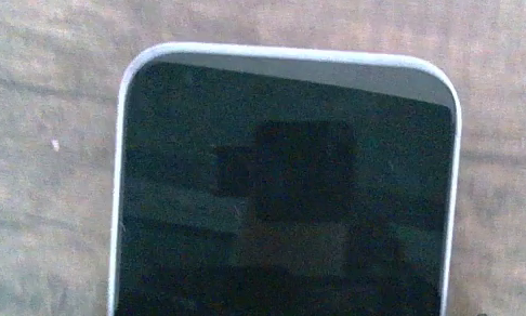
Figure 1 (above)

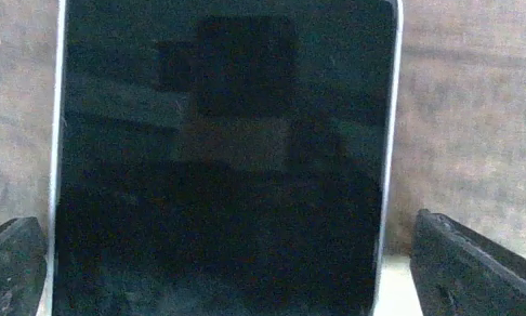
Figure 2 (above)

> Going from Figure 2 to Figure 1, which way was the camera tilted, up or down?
up
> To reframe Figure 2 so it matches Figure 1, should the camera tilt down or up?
up
